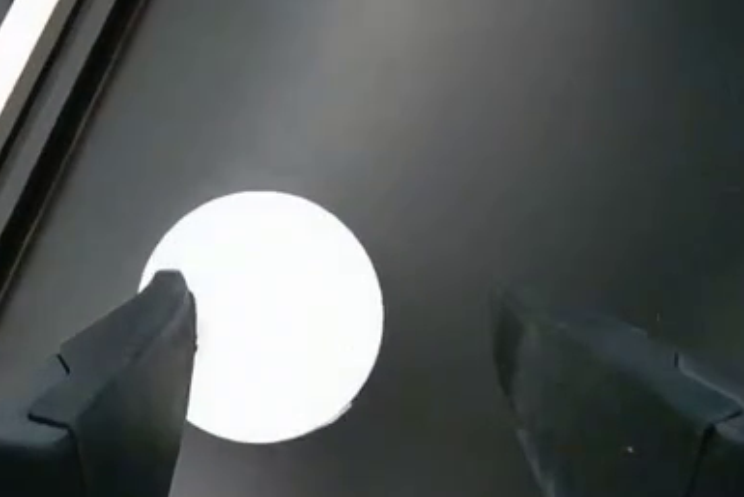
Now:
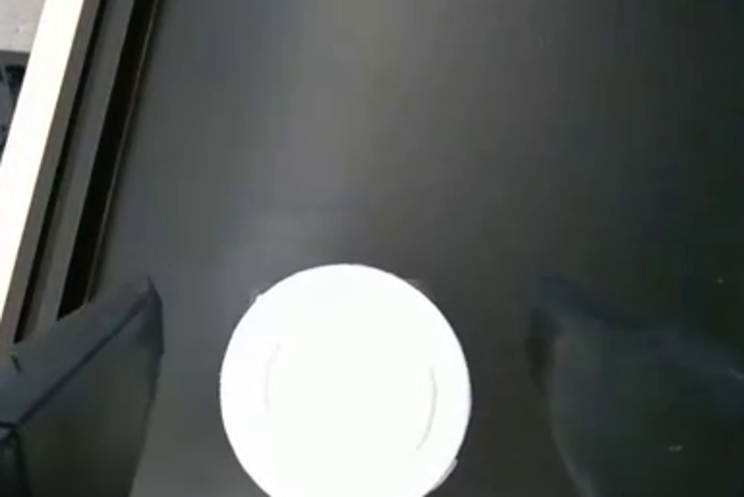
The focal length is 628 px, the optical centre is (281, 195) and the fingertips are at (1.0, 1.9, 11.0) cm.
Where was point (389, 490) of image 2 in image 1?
[297, 414]
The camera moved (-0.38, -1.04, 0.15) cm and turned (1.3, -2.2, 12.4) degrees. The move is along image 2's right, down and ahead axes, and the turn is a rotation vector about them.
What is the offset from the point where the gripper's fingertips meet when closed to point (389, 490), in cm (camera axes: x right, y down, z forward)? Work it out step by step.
In image 1: (297, 414)
Lens distortion: small
With the camera's turn undone = (297, 414) rotated by (-1.3, 2.2, -12.4) degrees = (370, 419)
Disparity in y = 419 - 490 = -71 px
Pixels from centre = 419 - 195 = 224 px
Depth = (focal length * move down - pixels from centre * move ahead) / disparity = (628 * (-1.04) - 224 * 0.15) / (-71) = (-653.12 - 33.6) / (-71) = -686.72 / (-71) = 9.7 cm
Right of the camera = (x - centre x) * depth / focal length = (389 - 281) * 9.7 / 628 = 1.7 cm
Down from the camera = (y - centre y) * depth / focal length = (490 - 195) * 9.7 / 628 = 4.6 cm
Offset = (right, down, depth) - fingertips = (1.7, 4.6, 9.7) - (1.0, 1.9, 11.0) = (0.7, 2.7, -1.3) cm
Between the fingers? no
